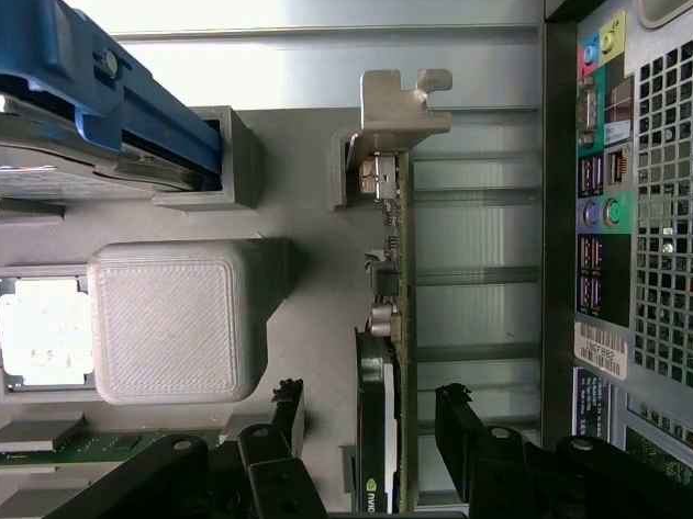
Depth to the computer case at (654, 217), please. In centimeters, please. 15.4 cm.
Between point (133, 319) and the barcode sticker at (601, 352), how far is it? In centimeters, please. 18.8 cm.
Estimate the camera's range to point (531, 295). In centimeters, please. 21.9 cm.
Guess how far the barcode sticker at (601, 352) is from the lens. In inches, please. 7.3 in.
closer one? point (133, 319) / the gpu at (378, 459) Point (133, 319).
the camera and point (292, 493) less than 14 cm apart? Yes.
